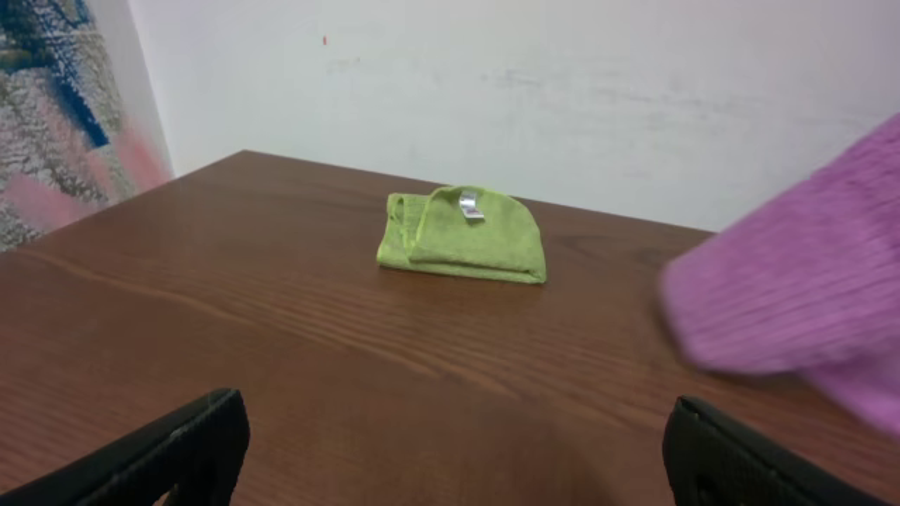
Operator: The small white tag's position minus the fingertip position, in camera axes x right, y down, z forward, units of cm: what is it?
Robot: (1.5, -9.5, 40.5)
